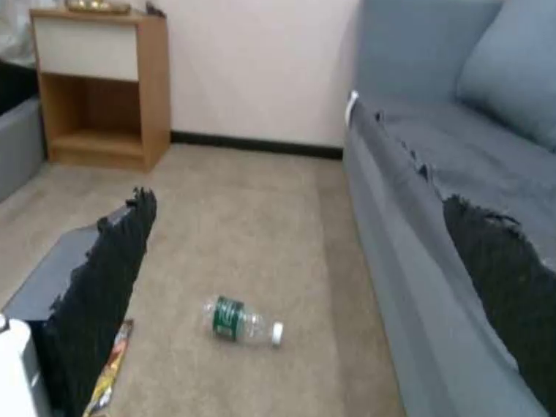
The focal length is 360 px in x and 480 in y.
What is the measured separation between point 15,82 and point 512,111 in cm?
162.5

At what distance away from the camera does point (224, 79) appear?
1.594 meters

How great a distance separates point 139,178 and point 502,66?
1273mm

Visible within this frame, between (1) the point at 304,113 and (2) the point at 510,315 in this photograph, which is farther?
(1) the point at 304,113

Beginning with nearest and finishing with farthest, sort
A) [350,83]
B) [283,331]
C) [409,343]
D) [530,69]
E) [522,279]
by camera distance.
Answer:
[522,279]
[409,343]
[283,331]
[530,69]
[350,83]

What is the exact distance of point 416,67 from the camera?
1382 millimetres

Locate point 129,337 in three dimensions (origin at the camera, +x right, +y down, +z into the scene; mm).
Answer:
(-316, 207, 750)

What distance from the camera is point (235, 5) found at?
4.957 ft

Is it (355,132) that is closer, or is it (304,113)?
(355,132)

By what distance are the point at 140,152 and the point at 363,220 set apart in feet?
2.893

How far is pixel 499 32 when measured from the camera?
1163 mm

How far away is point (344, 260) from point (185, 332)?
1.614 ft

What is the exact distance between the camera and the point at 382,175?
2.766 ft

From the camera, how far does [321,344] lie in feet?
2.575

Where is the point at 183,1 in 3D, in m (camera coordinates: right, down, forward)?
(-0.406, -0.670, 1.515)

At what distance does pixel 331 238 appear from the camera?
113.4 cm

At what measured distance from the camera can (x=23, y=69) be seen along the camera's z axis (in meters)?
1.279

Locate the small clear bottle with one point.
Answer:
(243, 320)
